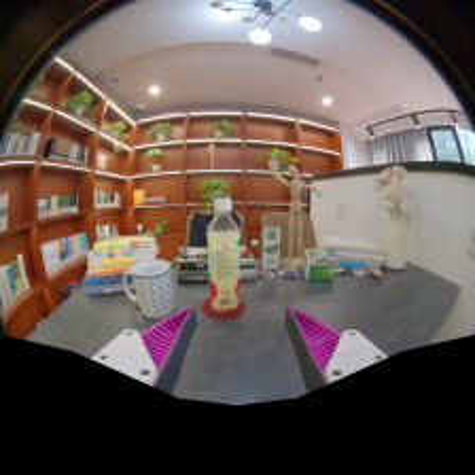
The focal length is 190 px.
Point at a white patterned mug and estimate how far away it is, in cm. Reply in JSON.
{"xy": [151, 280], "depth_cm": 29.3}
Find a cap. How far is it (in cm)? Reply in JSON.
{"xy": [219, 204], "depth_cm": 32.7}
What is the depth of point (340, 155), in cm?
245.6
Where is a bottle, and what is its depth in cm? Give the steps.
Location: (223, 234)
Opposite edges: (207, 257), (237, 255)
Apparent size = sqrt((237 - 207)**2 + (257 - 255)**2) = 30 px
True size ~ 5.4 cm
Distance from the camera = focal length * true size / apparent size = 190 * 5.4 / 30 = 34.2 cm
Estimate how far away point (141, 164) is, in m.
2.286
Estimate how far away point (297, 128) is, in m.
2.325
